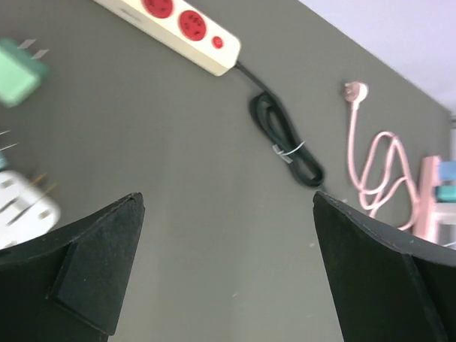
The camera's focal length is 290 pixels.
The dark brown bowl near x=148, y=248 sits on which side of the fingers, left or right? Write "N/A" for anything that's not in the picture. N/A
